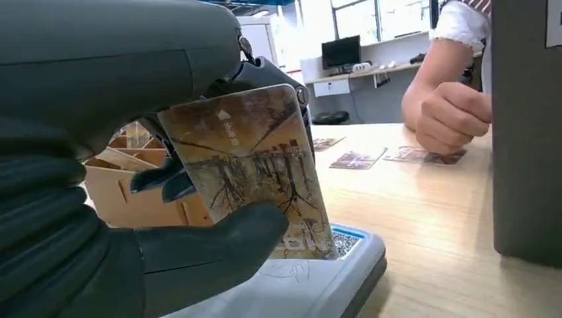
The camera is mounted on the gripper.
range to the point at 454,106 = 10.9 in
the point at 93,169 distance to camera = 12.2 in
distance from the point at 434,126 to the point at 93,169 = 14.6 in
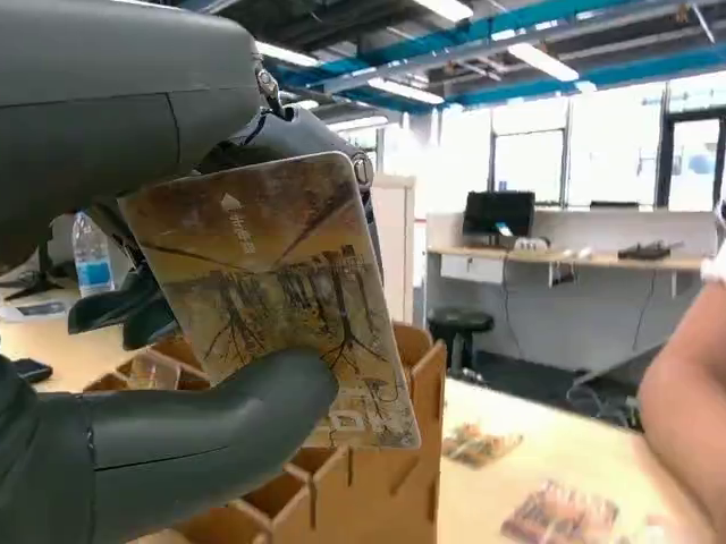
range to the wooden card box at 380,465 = 9.1 in
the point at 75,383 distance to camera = 22.9 in
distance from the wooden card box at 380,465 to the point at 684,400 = 12.6 in
